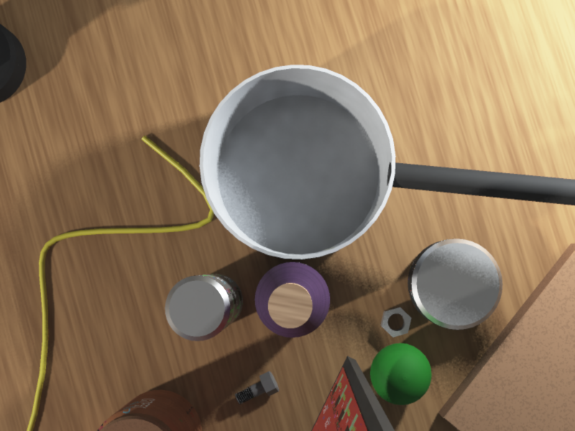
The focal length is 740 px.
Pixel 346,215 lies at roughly 0.730m from the camera.
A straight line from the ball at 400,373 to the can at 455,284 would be 0.099m long.
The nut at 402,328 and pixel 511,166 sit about 0.194m from each other.
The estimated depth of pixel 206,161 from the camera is 0.663m.
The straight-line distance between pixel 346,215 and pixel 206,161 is 0.154m.
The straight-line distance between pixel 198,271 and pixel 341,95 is 0.220m.
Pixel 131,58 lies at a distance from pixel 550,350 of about 0.498m.
